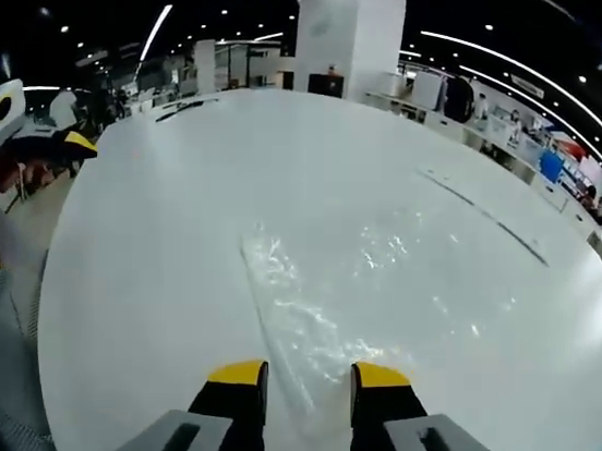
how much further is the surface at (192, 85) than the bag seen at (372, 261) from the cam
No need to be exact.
approx. 4098 mm
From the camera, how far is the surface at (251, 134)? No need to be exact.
approx. 461 mm
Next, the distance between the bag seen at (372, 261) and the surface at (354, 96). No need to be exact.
approx. 2654 mm
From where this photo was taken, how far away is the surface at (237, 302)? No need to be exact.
approx. 151 mm
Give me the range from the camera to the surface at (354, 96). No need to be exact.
approx. 2290 mm
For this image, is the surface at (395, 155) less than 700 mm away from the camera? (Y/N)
Y
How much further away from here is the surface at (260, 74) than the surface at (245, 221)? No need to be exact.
approx. 4730 mm
